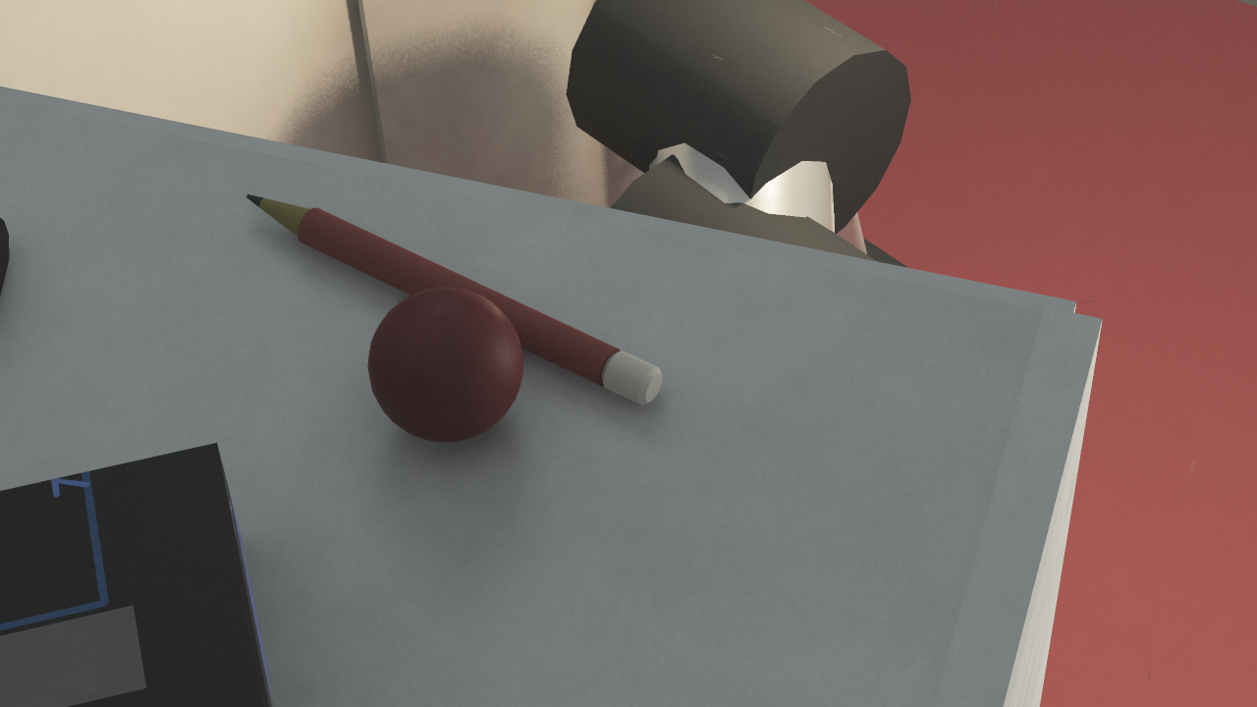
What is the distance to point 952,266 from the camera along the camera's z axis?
127.5 centimetres

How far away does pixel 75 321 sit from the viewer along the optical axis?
45.8 centimetres

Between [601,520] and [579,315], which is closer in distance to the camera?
[601,520]

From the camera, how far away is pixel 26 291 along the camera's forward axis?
0.464m

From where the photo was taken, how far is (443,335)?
41.6cm

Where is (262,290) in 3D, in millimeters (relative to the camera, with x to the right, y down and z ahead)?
(-70, -12, 462)

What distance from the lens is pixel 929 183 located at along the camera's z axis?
1318 mm

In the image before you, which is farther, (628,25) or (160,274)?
(628,25)

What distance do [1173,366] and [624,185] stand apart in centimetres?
30.2

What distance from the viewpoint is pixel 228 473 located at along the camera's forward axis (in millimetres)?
432

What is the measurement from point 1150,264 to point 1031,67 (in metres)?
0.164

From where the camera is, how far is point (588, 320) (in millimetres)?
454

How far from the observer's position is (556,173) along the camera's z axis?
1.123 metres

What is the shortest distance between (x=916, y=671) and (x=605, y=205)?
2.504ft

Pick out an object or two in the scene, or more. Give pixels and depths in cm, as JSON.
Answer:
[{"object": "ball", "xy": [445, 364], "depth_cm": 41.5}]

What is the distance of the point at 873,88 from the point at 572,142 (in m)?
0.251

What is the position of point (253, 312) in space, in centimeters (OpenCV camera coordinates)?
(-7.1, -0.8, 45.8)

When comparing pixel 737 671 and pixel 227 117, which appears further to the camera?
pixel 227 117
